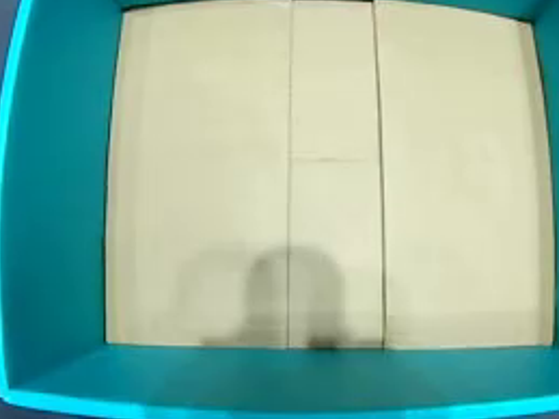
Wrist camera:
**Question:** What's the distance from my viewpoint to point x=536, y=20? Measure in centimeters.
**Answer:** Approximately 32.8 cm.

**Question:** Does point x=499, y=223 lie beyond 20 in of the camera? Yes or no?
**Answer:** No.

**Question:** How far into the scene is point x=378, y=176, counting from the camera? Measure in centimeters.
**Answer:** Approximately 32.8 cm.

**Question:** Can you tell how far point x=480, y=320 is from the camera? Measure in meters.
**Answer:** Approximately 0.310 m.

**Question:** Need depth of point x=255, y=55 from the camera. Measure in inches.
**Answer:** Approximately 13.6 in.

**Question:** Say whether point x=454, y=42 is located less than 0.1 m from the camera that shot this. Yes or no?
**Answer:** No.

